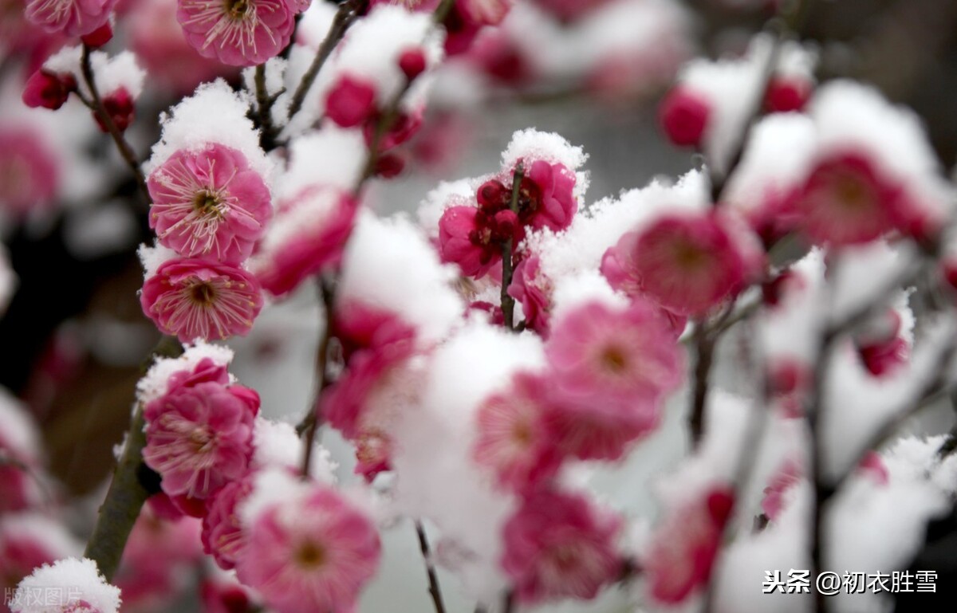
Query: What is the maximum extent of the snow cap on flower at (399, 276)? Reply in plain English.
Result: That's around 0.025 m.
Query: Set the gripper width for the snow-covered blossom at (200, 431): how wide is it? Reply in plain English.
Result: roughly 0.023 m
Query: What does the pink plum blossom at (689, 262) measure lengthwise? Reply in plain English.
Result: around 0.024 m
Query: Okay, the thin twig at (321, 377) versus the snow-covered blossom at (200, 431): which one's closer to the camera? Reply in plain English.
Result: The thin twig, by the look of it.
